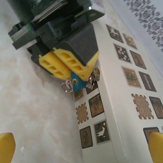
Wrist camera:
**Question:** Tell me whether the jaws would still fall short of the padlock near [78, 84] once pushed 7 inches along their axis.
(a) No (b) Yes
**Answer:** a

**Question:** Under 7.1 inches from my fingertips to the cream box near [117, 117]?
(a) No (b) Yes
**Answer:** b

